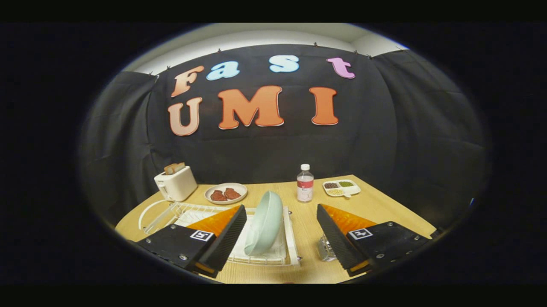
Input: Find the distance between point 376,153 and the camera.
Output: 72.6 cm
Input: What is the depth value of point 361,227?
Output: 8.0 cm
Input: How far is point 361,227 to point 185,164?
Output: 97.3 cm
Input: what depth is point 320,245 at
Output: 25.2 cm
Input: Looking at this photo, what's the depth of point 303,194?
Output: 49.9 cm
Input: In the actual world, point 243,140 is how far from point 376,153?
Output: 82.2 cm
